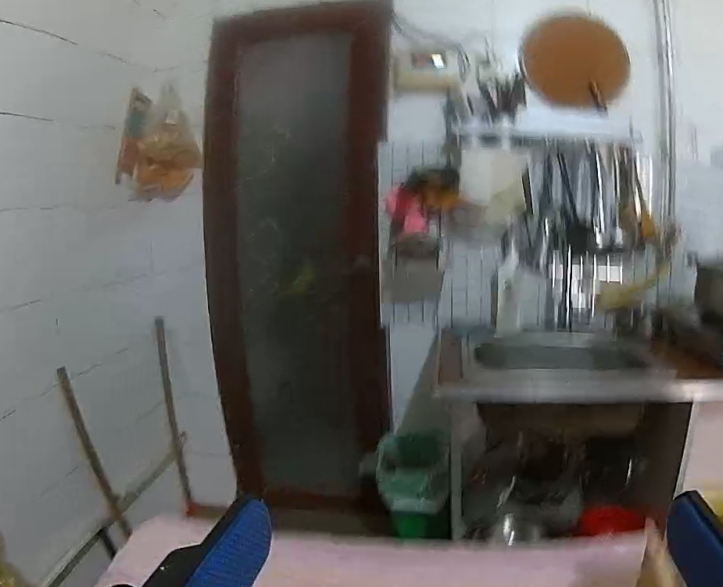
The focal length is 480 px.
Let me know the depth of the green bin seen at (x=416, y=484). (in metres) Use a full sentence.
Measured from the camera, the green bin seen at (x=416, y=484) is 1.245m away.
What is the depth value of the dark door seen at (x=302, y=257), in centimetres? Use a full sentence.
In this image, the depth of the dark door seen at (x=302, y=257) is roughly 164.8cm.
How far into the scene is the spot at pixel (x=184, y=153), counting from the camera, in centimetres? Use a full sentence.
The depth of the spot at pixel (x=184, y=153) is 159.5cm.
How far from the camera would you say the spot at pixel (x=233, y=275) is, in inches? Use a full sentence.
The z-distance from the camera to the spot at pixel (x=233, y=275) is 66.9in.
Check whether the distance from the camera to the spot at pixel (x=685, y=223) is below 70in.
yes
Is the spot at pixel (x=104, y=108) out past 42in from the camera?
yes
